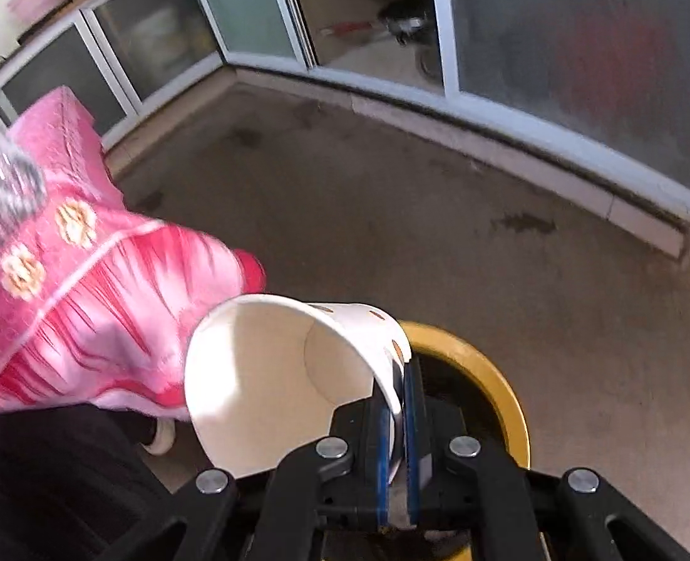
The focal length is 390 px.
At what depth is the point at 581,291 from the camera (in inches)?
24.28

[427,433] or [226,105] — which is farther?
[226,105]

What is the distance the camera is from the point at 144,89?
131.5 centimetres

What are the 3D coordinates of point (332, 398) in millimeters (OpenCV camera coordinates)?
(-6, 48, 152)

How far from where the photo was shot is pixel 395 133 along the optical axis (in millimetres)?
1011

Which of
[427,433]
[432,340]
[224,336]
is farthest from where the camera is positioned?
[432,340]

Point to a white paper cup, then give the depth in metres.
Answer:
[270, 373], 0.140 metres

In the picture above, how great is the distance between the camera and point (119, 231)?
1.065 feet

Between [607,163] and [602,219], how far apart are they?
0.527 ft

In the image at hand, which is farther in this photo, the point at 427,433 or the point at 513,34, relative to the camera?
the point at 513,34

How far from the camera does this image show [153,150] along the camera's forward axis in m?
1.424

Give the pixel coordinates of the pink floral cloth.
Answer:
(52,292)

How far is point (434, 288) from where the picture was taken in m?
0.711

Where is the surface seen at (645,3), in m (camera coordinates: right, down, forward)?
(0.412, -0.403, 0.310)

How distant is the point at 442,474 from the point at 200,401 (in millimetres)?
86

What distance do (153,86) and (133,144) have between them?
0.259 m

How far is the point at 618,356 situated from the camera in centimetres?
52.9

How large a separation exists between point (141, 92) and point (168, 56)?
0.188 metres

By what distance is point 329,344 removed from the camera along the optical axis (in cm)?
15.0
